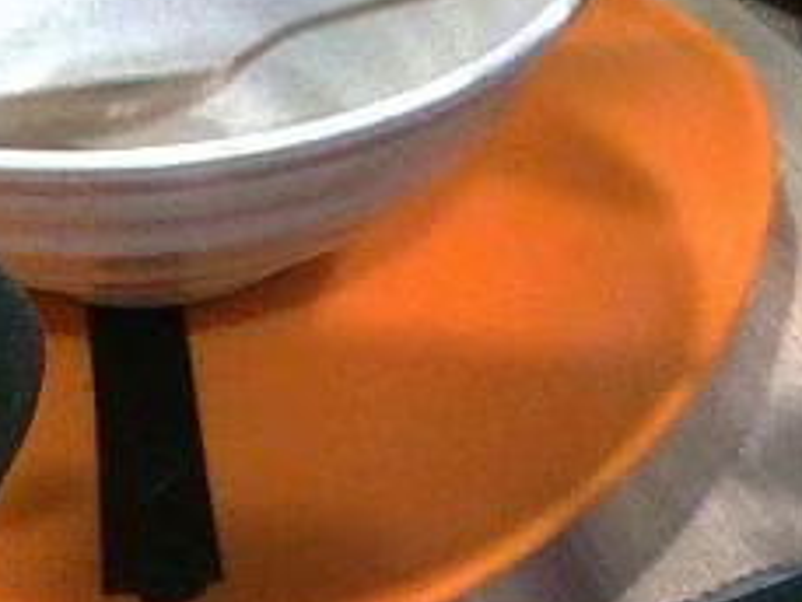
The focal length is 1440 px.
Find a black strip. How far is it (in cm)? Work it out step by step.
Pixel: (159, 530)
Opposite edges: (99, 460), (201, 454)
Apparent size = √((201 - 99)² + (460 - 454)²) = 102 px
True size ≈ 1.5 cm
Depth = focal length · true size / apparent size = 1440 · 1.5 / 102 = 21.2 cm
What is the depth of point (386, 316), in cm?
24.3
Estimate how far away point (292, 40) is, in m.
0.283
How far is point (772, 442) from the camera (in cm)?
22.4
